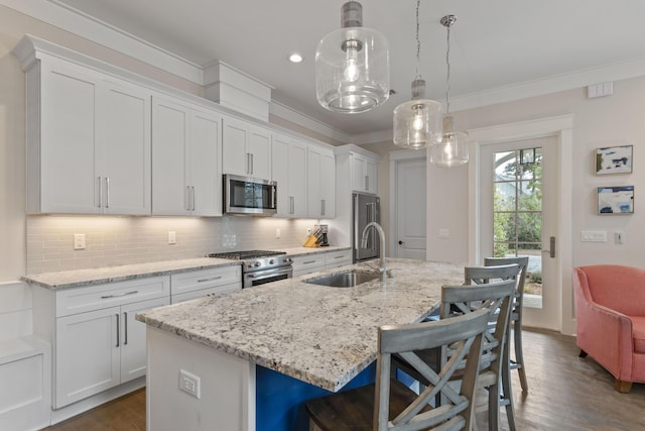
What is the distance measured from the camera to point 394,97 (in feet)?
14.3

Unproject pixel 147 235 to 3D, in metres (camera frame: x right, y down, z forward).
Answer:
(-1.66, 0.19, 3.07)

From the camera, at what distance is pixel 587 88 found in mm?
3646

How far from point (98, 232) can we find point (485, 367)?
2.97m

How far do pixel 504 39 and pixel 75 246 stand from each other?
162 inches

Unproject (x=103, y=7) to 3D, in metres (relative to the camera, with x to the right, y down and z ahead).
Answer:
(-1.69, -1.60, 2.50)

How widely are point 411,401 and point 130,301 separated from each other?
6.96 ft

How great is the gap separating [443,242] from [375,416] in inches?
159

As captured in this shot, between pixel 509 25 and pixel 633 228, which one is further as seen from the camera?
pixel 633 228

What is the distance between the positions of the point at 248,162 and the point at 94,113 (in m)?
1.57

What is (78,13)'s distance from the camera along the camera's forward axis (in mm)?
2543

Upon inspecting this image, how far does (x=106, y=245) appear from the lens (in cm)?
276

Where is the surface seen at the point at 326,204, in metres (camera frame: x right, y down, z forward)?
(0.05, -0.17, 5.03)

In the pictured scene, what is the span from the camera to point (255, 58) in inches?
130

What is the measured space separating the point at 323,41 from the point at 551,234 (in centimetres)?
368

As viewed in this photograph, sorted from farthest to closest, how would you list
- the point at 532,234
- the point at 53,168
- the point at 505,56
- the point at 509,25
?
1. the point at 532,234
2. the point at 505,56
3. the point at 509,25
4. the point at 53,168

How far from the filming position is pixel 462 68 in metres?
3.58

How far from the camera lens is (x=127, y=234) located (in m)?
2.91

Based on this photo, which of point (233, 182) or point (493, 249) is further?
point (493, 249)

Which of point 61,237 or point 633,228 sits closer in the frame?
point 61,237

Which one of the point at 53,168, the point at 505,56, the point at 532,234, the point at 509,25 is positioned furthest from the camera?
the point at 532,234

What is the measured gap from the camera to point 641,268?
3.25 metres

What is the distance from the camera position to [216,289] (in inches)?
119
